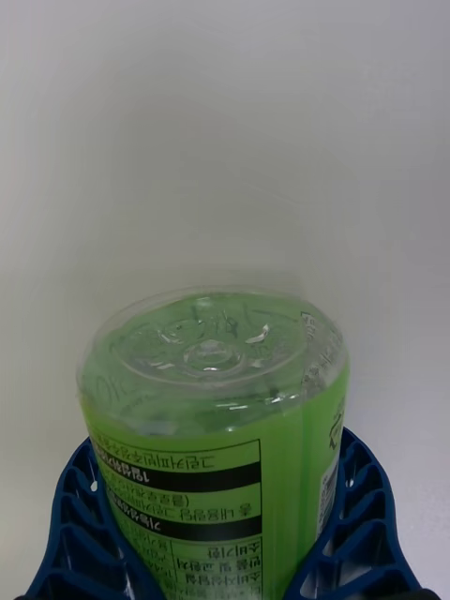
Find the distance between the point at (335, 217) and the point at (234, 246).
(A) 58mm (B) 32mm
(B) 32mm
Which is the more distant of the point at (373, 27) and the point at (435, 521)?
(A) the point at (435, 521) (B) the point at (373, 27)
(A) the point at (435, 521)
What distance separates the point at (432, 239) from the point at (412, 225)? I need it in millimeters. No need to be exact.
7mm
